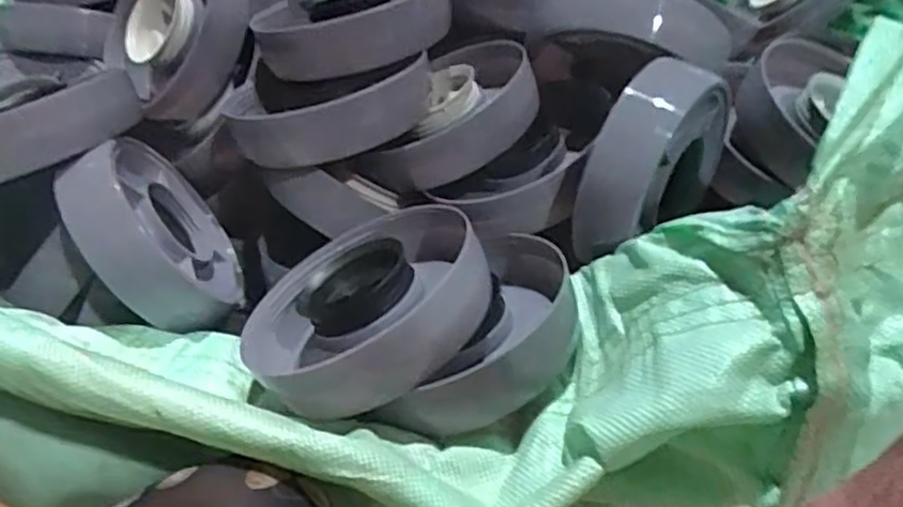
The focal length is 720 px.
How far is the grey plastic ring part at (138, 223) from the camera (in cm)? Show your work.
Edge pixels: (87, 152), (217, 325)
Physical size ≈ 17.0 cm
Size in pixels = √((217 - 87)² + (325 - 152)²) = 216 px
Depth = focal length · physical size / size in pixels = 720 · 17.0 / 216 = 56.7 cm
